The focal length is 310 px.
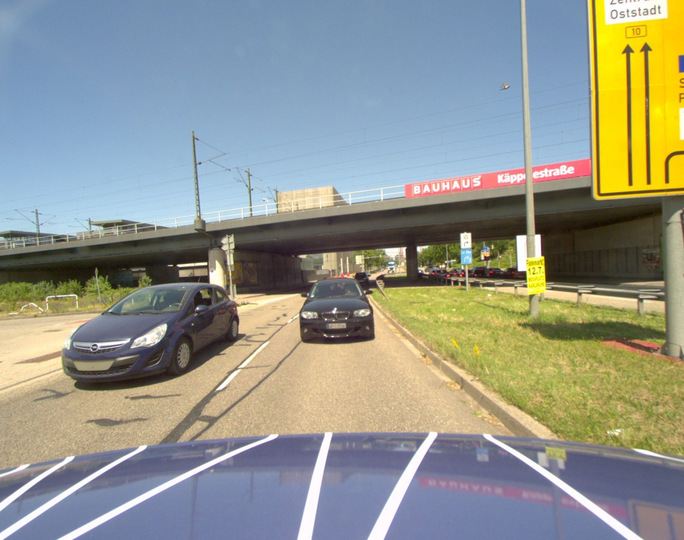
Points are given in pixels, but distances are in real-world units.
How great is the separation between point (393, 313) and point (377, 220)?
1602 cm

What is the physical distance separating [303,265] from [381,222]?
118 ft

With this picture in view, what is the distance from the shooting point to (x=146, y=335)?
4.48 metres

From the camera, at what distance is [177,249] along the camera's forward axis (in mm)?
31689

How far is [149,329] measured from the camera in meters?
4.61

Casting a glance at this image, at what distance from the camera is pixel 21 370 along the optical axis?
6029mm

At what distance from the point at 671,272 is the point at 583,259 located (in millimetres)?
9981

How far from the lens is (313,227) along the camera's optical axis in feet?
89.0

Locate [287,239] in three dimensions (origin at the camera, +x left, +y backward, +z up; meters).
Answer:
(4.98, -27.87, 2.73)

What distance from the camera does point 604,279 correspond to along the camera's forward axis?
88.9ft

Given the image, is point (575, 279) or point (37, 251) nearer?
point (575, 279)

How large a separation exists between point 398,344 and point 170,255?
4033 centimetres

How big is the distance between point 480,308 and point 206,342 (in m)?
9.74

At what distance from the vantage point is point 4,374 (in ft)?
18.8

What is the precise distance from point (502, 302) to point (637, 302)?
5563 millimetres

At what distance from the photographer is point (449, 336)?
6.90m

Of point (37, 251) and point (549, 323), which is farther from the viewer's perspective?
point (37, 251)

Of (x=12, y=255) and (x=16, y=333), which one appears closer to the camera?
(x=16, y=333)

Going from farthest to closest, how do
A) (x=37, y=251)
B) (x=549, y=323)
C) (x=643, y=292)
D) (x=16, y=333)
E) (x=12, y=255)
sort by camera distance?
(x=12, y=255)
(x=37, y=251)
(x=643, y=292)
(x=16, y=333)
(x=549, y=323)

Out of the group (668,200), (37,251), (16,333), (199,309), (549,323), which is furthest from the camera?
(37,251)

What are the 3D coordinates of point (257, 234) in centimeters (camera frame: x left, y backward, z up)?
(800, -2884, 331)

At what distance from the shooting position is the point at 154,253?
33.9m

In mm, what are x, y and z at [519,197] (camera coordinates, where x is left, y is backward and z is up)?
(-12409, -22472, 5032)
